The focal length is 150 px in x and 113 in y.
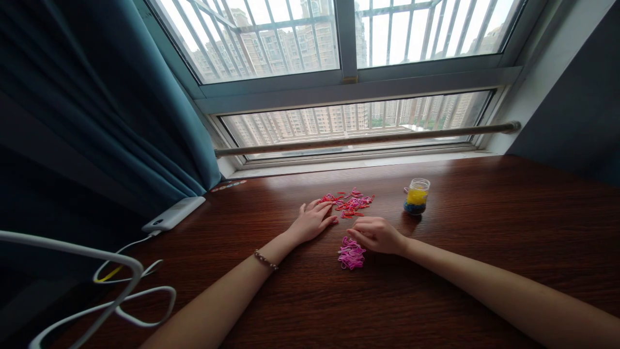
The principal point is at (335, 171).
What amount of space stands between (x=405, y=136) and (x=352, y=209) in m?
0.409

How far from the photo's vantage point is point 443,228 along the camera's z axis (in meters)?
0.323

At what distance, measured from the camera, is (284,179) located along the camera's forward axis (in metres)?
0.627

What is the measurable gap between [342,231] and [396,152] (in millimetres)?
580

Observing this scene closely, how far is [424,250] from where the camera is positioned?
0.824 ft

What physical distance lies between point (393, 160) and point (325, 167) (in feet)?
1.043

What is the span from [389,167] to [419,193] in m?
0.359

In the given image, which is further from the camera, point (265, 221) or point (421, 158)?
point (421, 158)

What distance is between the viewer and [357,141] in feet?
1.864

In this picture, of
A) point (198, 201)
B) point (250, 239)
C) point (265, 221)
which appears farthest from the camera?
point (198, 201)

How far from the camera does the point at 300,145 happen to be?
1.909 feet

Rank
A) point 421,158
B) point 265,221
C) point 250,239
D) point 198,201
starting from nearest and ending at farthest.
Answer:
point 250,239 < point 265,221 < point 198,201 < point 421,158

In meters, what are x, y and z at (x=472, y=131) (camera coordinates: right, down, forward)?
(0.503, -0.197, 0.555)

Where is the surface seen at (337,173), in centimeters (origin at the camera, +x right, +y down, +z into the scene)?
(0.5, 0.9, 64.9)

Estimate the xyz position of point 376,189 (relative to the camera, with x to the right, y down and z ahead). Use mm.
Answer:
(128, 74, 482)

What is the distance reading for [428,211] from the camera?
37.6 centimetres

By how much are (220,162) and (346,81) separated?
2.124ft

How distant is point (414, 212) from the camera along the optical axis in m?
0.350

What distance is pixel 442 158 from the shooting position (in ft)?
2.218

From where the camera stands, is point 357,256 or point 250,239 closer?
point 357,256

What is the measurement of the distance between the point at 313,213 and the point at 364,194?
0.181 metres

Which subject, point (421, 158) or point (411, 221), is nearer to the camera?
point (411, 221)

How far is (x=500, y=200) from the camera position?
0.383 metres
